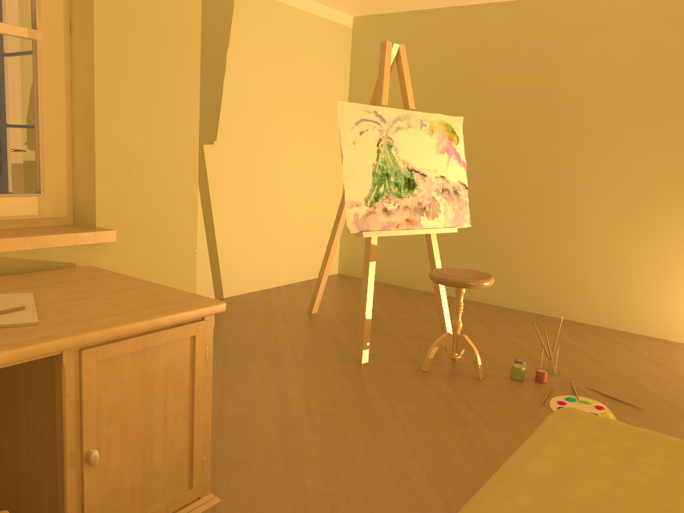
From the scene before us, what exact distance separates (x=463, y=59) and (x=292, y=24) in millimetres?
1419

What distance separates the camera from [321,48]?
512 cm

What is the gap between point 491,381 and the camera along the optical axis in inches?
126

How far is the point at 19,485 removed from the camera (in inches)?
61.4

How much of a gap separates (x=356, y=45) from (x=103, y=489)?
474cm

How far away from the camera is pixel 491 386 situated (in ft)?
10.2

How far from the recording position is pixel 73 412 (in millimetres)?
1365

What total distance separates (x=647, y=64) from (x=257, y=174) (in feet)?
9.59

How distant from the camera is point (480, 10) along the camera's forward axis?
15.5 feet

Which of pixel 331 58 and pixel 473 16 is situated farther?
pixel 331 58

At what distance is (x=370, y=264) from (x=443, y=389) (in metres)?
0.81

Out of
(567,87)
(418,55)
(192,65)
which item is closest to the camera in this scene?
(192,65)

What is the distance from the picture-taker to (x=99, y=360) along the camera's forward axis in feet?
4.56

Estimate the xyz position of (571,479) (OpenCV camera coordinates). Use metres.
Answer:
(0.54, 0.53, 1.40)

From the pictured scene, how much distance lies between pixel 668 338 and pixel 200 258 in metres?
3.40

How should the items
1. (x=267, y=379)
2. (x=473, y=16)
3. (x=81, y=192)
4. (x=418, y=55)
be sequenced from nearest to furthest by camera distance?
(x=81, y=192), (x=267, y=379), (x=473, y=16), (x=418, y=55)

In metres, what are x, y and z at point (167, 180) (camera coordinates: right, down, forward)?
(-0.68, -0.30, 2.32)

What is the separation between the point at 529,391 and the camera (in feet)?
10.1

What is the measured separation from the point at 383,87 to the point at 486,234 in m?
1.89

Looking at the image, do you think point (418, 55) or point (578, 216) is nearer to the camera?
point (578, 216)

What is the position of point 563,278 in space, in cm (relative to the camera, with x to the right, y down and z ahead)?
(170, 17, 456)

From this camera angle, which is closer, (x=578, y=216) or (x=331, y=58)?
(x=578, y=216)

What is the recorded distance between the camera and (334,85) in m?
5.35
